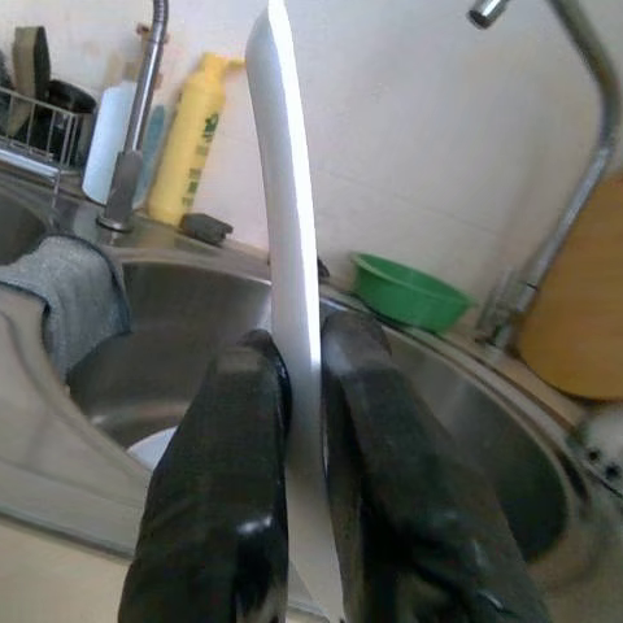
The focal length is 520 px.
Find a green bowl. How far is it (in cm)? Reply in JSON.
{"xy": [400, 292], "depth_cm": 54.7}
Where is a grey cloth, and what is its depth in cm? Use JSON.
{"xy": [78, 282], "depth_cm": 37.2}
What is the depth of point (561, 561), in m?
0.25
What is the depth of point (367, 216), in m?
0.64
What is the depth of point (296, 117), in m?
0.09
